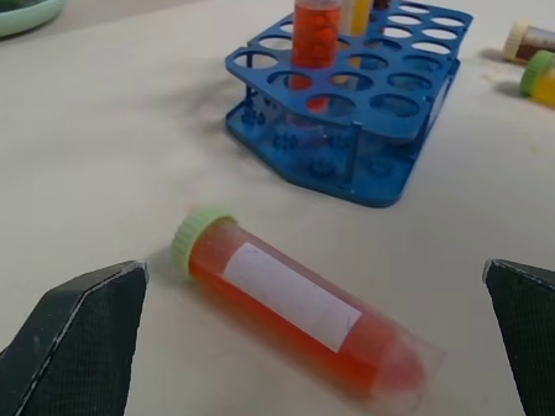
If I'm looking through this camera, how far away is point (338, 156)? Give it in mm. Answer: around 305 mm
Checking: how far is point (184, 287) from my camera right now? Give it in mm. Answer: around 218 mm
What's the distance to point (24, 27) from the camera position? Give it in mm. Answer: around 455 mm
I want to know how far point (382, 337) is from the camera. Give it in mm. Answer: around 171 mm
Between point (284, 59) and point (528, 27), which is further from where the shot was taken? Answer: point (528, 27)
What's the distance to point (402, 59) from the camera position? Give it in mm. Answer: around 333 mm
